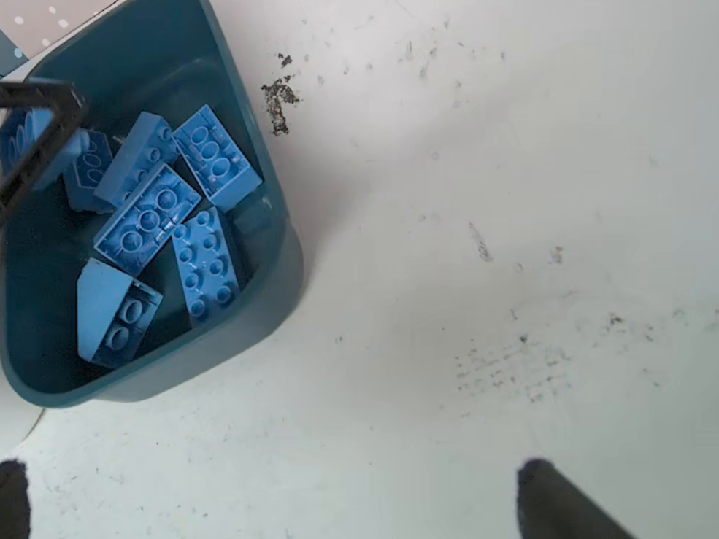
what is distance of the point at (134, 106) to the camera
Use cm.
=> 35.0
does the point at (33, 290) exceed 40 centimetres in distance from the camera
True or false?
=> False
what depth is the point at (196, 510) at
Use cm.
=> 24.8
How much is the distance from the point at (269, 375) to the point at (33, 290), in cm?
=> 14.3
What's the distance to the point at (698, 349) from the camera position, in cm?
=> 22.6
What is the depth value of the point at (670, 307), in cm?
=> 23.3
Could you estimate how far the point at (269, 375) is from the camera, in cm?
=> 26.2
